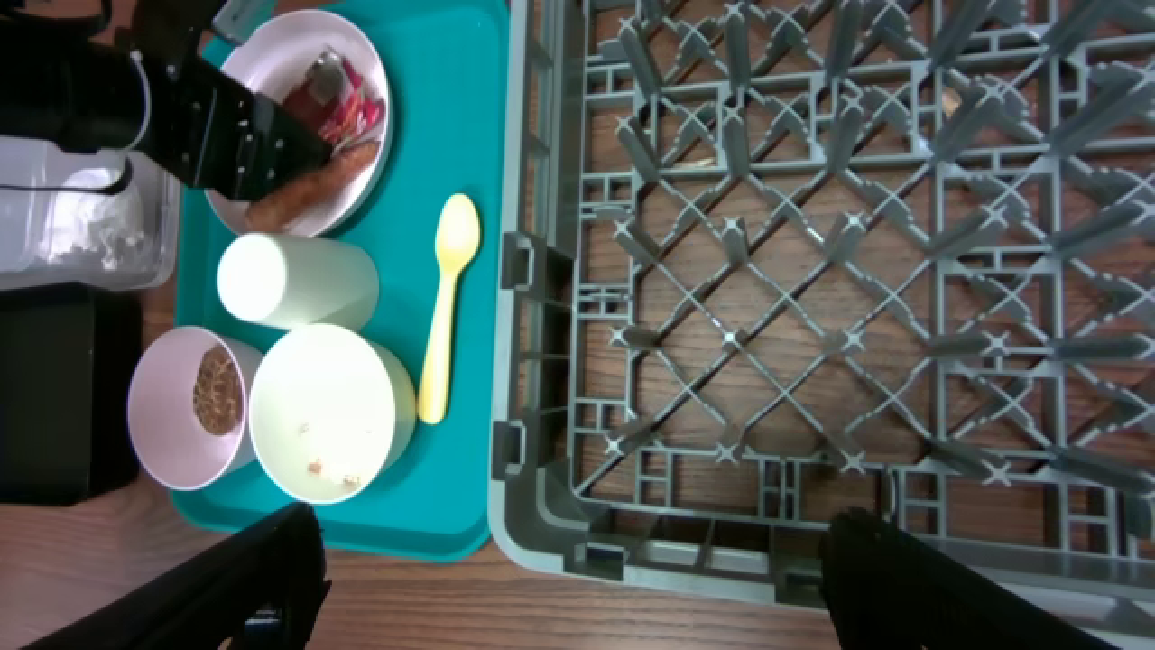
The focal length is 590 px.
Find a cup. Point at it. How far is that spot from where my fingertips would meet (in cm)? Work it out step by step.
Where the fingertips would meet: at (570, 537), depth ≈ 9.5 cm
Cup: at (295, 280), depth ≈ 36.5 cm
Forward = object depth - fingertip depth = 36.5 - 9.5 = 27.0 cm
Right of the fingertips ≈ -17.3 cm
Down from the fingertips ≈ -6.1 cm
Straight-line distance = sqrt(forward^2 + right^2 + down^2) = sqrt(27.0^2 + (-17.3)^2 + (-6.1)^2) = 32.6 cm
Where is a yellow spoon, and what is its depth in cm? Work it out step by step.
Position in the image: (459, 228)
Edge pixels: (427, 423), (465, 195)
Size in pixels = sqrt((465 - 427)^2 + (423 - 195)^2) = 231 px
Real size ≈ 16.0 cm
Depth = focal length * real size / size in pixels = 590 * 16.0 / 231 = 40.9 cm
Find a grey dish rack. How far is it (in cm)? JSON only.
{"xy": [968, 132], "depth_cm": 27.6}
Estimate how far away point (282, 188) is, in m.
0.438
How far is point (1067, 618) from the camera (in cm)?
23.1
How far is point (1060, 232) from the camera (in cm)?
28.2
